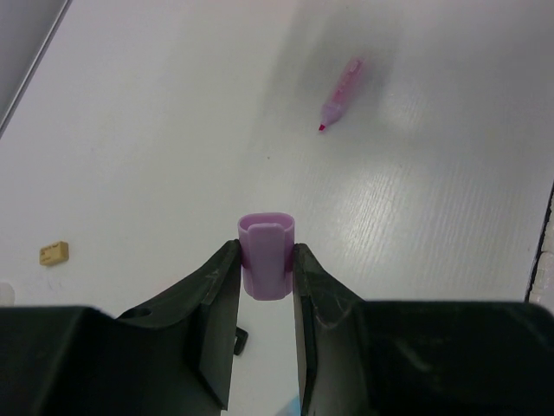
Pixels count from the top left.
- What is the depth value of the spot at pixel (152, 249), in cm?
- The spot at pixel (152, 249) sits about 38 centimetres away.
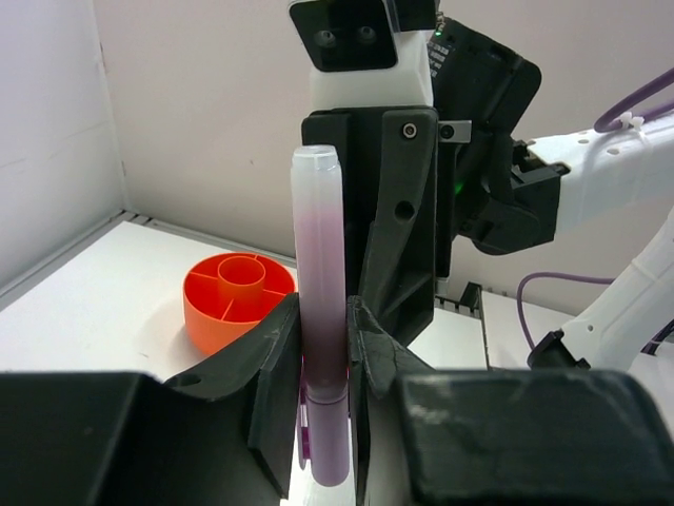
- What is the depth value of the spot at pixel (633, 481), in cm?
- The spot at pixel (633, 481) sits about 3 centimetres away.
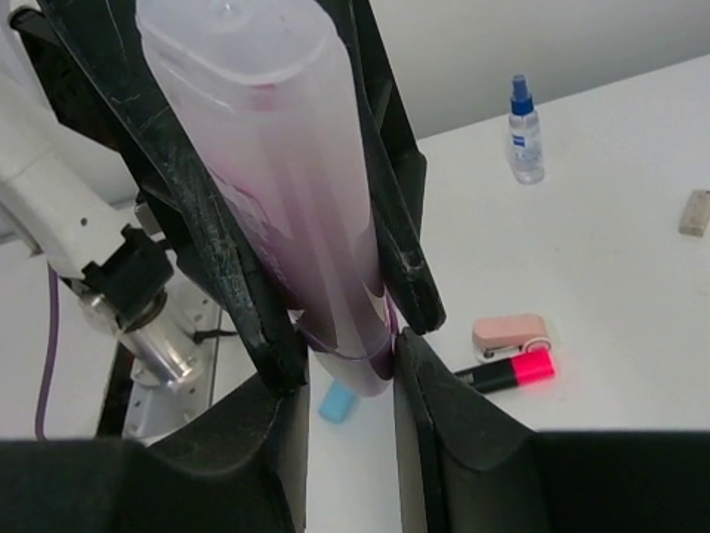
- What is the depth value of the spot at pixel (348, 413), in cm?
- The spot at pixel (348, 413) sits about 52 centimetres away.
